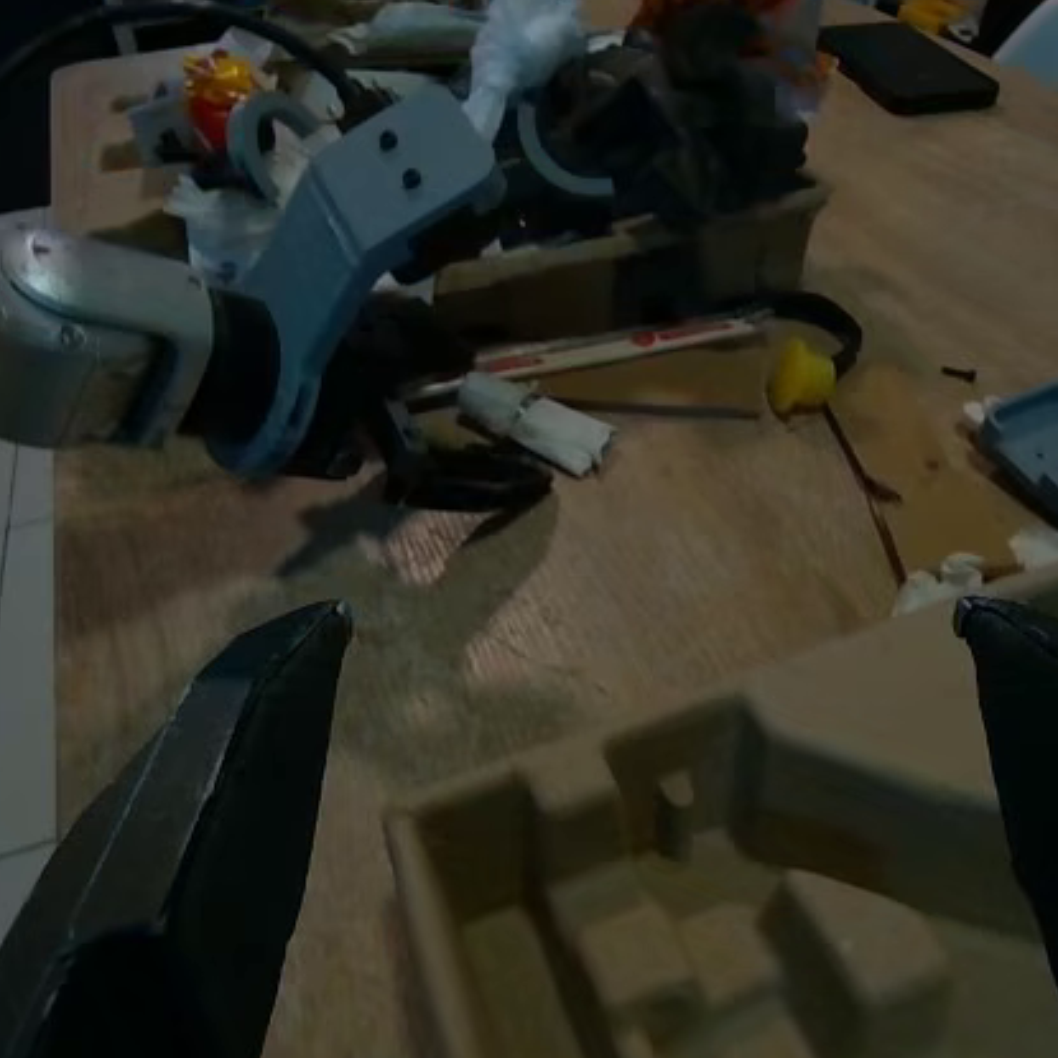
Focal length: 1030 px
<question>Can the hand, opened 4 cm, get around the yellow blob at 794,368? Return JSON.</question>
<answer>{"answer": true}</answer>
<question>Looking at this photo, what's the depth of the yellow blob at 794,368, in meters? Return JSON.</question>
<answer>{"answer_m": 0.421}</answer>
